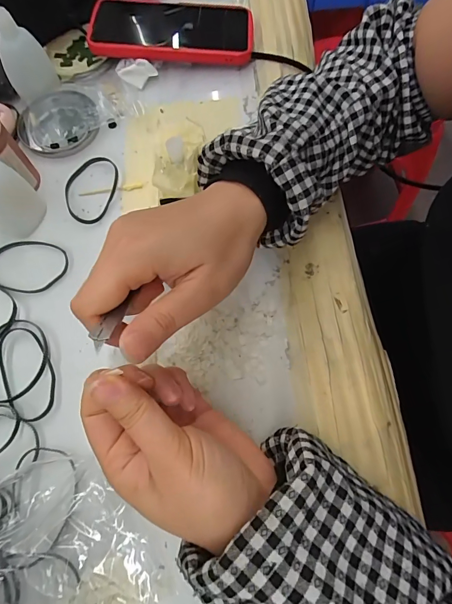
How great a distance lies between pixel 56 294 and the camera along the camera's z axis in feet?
0.969

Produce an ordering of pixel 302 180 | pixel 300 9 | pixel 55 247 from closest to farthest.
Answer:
pixel 302 180, pixel 55 247, pixel 300 9

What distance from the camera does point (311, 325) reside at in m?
0.281

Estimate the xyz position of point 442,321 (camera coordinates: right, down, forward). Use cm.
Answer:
(24.7, 2.3, 41.9)

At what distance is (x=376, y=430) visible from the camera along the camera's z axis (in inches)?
9.77

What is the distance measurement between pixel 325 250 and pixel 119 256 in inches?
7.23

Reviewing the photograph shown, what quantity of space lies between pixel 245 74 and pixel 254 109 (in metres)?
0.051

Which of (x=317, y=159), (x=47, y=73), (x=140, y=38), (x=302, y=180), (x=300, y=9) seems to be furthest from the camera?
(x=140, y=38)

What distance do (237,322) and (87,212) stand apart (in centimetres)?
17.2

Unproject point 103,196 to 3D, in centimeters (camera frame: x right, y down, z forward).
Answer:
(-11.4, -9.8, 33.2)

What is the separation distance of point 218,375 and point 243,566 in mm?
128

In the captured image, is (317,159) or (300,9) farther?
(300,9)

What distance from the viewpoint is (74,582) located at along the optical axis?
0.731 ft

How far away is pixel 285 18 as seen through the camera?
394 millimetres

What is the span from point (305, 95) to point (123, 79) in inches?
8.44

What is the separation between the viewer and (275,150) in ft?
0.689

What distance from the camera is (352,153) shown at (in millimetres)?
265

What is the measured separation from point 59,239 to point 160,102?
0.586 feet

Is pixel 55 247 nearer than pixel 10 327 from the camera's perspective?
No

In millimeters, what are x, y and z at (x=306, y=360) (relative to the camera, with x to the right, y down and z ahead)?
(59, 43, 269)

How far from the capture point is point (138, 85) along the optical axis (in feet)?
1.227

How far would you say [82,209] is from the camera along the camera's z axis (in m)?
0.328

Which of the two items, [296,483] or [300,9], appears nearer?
[296,483]
